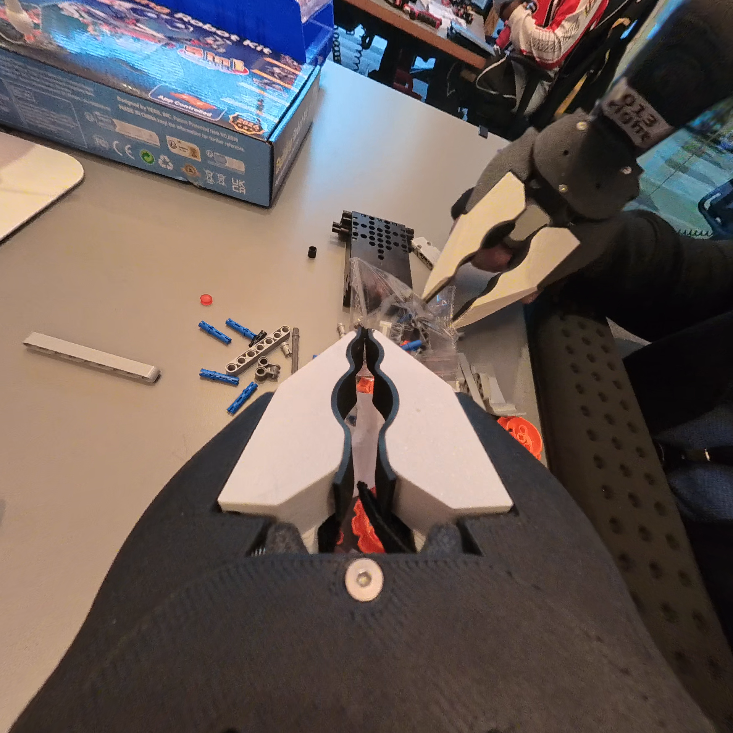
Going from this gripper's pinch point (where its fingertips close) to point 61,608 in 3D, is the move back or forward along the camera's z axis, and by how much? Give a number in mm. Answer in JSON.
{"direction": "back", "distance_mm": 20}

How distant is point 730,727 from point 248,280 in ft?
1.31

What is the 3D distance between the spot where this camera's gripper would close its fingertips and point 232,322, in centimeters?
12.1

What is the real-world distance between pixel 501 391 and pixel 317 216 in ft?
0.82

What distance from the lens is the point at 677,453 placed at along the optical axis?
0.25 metres

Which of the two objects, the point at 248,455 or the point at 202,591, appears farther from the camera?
the point at 248,455

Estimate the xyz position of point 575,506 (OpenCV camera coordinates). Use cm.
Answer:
(4.3, 2.9, 6.4)

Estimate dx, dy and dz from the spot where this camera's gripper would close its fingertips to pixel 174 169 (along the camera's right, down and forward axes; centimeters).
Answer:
(-17.4, -16.3, 12.6)

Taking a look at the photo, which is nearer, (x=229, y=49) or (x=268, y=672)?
(x=268, y=672)

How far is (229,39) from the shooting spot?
341mm

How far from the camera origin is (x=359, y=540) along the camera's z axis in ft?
0.55

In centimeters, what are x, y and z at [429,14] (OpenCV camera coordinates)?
(25.1, -139.9, 122.3)

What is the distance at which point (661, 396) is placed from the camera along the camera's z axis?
286 mm

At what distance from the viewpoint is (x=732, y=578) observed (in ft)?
0.64

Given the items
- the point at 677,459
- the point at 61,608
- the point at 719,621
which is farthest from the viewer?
the point at 677,459

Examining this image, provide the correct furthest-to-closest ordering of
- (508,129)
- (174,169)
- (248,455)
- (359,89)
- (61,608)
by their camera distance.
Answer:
(508,129), (359,89), (174,169), (61,608), (248,455)

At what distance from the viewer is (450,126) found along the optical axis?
0.57 m

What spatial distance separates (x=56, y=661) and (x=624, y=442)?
36.1 cm

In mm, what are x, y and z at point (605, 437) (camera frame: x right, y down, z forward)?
(190, 56, 245)

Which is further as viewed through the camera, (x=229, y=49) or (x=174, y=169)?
(x=229, y=49)

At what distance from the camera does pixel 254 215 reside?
0.29m

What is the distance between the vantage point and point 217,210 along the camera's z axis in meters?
0.28

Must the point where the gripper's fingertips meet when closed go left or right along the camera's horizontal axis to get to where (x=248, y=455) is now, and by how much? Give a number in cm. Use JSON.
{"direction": "left", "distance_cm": 2.9}

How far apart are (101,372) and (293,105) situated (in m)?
0.30

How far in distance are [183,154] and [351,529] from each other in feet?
1.08

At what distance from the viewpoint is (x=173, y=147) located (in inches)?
10.39

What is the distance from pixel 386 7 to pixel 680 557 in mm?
1799
